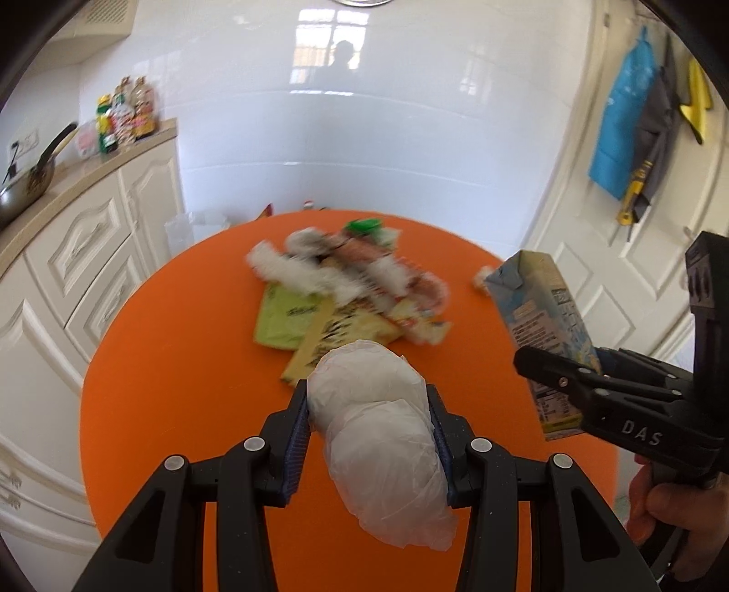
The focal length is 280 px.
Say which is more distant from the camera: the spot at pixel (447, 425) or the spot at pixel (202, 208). spot at pixel (202, 208)
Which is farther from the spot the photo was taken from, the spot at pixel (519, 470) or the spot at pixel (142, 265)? spot at pixel (142, 265)
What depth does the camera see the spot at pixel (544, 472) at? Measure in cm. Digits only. 6.5
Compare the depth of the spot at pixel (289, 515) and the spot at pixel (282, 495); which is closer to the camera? spot at pixel (282, 495)
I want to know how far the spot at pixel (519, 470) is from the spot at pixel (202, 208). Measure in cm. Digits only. 136.3
